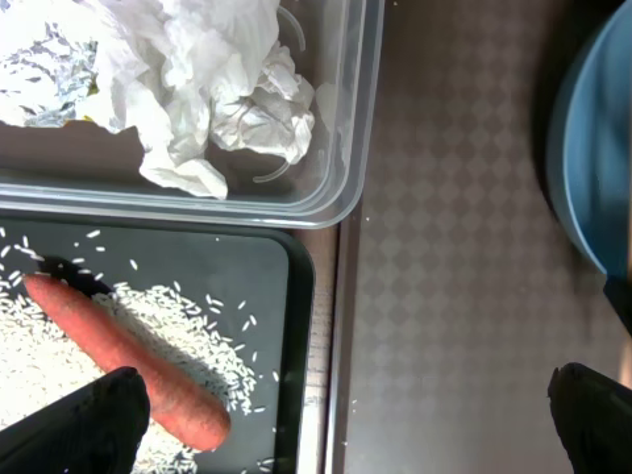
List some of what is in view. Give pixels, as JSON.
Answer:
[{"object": "orange carrot", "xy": [120, 362]}]

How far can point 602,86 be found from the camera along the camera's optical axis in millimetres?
268

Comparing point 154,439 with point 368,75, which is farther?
point 154,439

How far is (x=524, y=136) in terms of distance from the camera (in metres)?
0.27

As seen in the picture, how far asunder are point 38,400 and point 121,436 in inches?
7.72

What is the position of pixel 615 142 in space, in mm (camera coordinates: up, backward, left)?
(64, -276, -204)

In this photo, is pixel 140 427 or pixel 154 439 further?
pixel 154 439

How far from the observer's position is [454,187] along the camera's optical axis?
265 millimetres

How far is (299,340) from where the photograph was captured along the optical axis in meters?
0.26

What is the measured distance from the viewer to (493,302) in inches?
10.93

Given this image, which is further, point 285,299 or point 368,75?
point 285,299

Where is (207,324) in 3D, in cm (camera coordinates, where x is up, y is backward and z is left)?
(-5.1, -25.3, 6.3)

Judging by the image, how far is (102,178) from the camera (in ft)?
0.78

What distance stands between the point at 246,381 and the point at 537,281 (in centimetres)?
20.1

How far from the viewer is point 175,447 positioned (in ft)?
0.85

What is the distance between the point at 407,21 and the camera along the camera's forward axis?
24.8 cm

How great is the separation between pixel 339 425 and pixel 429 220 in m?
0.14

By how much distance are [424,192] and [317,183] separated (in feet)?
0.35
